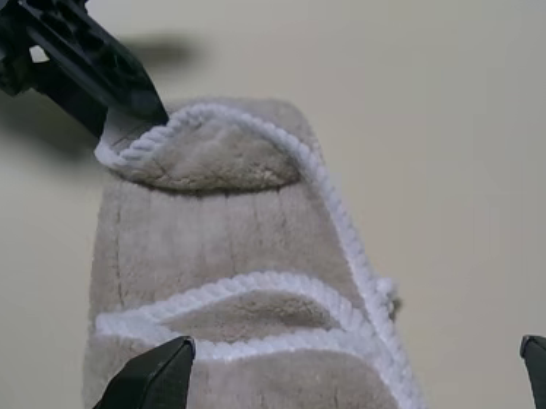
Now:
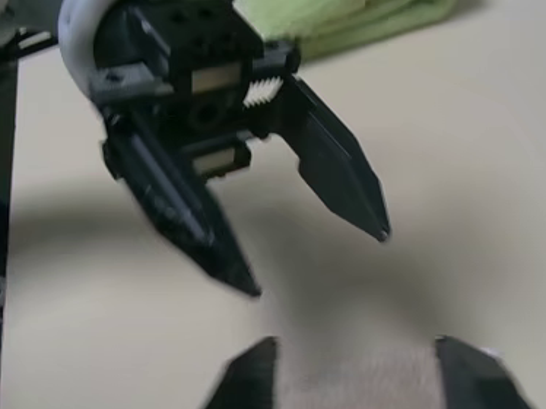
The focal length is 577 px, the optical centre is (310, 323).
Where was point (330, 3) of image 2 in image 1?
out of view
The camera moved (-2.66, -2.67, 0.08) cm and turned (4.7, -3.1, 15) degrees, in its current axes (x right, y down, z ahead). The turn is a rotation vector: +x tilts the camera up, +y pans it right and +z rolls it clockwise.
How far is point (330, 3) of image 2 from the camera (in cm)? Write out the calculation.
In image 1: out of view, so can't triangulate
Depth ≈ 42.4 cm
